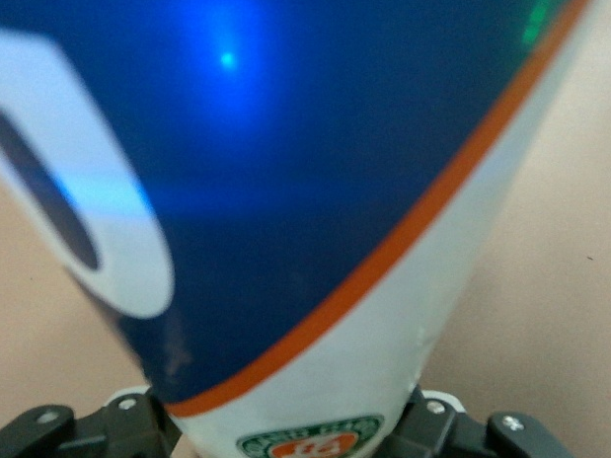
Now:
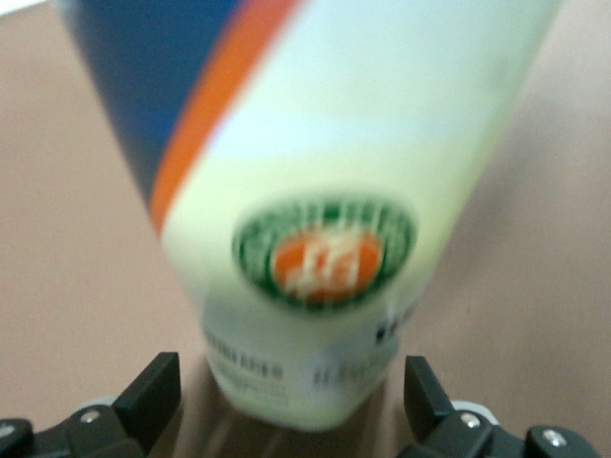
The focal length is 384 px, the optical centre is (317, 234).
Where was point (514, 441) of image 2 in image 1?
on the gripper
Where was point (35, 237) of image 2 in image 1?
[25, 325]
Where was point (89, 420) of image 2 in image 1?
on the gripper
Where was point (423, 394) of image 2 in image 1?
on the gripper
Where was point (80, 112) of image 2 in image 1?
hidden
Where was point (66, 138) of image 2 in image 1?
hidden
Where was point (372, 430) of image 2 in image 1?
out of view
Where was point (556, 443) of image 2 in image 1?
on the gripper
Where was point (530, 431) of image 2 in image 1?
on the gripper
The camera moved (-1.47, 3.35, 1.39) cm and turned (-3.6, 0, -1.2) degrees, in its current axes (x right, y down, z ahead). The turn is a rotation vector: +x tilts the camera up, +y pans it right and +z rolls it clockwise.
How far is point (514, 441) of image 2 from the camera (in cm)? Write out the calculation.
Match in image 1: it moves with the camera, so can't triangulate
Estimated depth ≈ 10.3 cm
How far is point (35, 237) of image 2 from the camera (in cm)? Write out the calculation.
Match in image 1: (25, 325)
Lens distortion: small
Corrected for the turn = (25, 325) rotated by (3.6, 0, 1.2) degrees = (27, 294)
Shift in y = 294 − 237 = 57 px
Pixels from centre = 294 − 234 = 60 px
Depth = (focal length × move down − pixels from centre × move ahead) / shift = (384 × 3.35 − 60 × 1.39) / 57 = (1286.4 − 83.4) / 57 = 1203 / 57 = 21.1 cm
